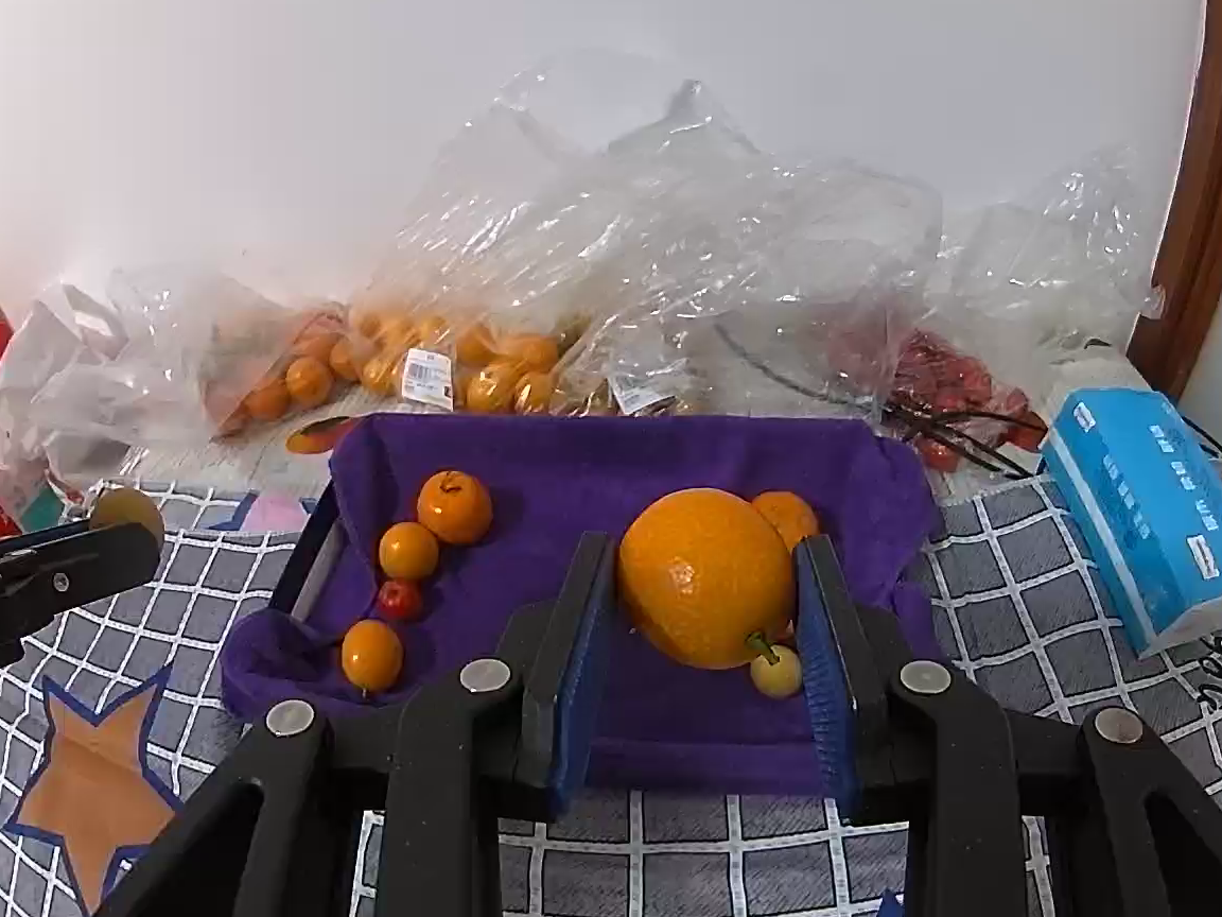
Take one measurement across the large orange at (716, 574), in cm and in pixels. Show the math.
Physical size ≈ 3.1 cm
Edge pixels: (711, 669), (721, 490)
Apparent size = √((721 − 711)² + (669 − 490)²) = 179 px
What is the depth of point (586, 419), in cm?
39.4
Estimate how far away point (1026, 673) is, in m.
0.279
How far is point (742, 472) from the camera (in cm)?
37.8
